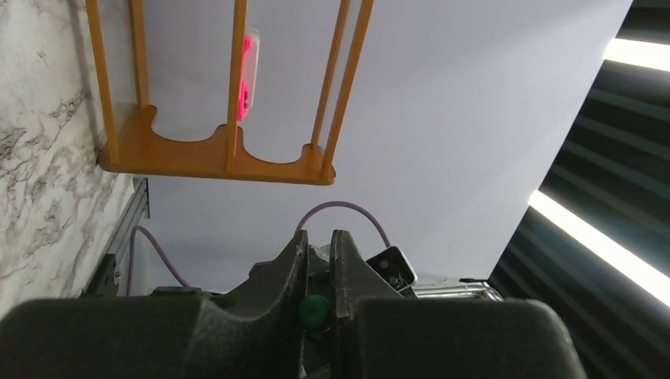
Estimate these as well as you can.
> What's the camera depth reading for point (188,153), in m? Just the number.
0.470
> Give me the depth of point (609,246). Use m. Just the number.
1.570
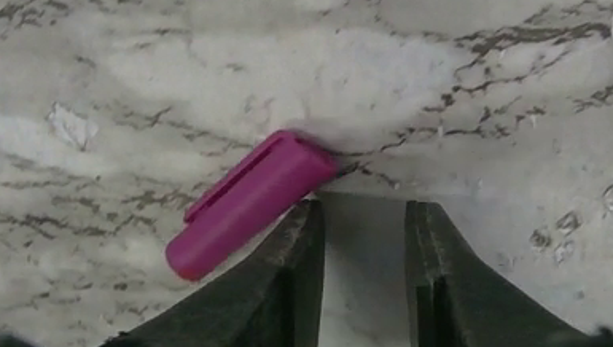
> What's the camera depth reading for point (322,328), in m? Just the number.
0.164
> Give me the depth of point (495,5). Use m. Just the number.
0.136
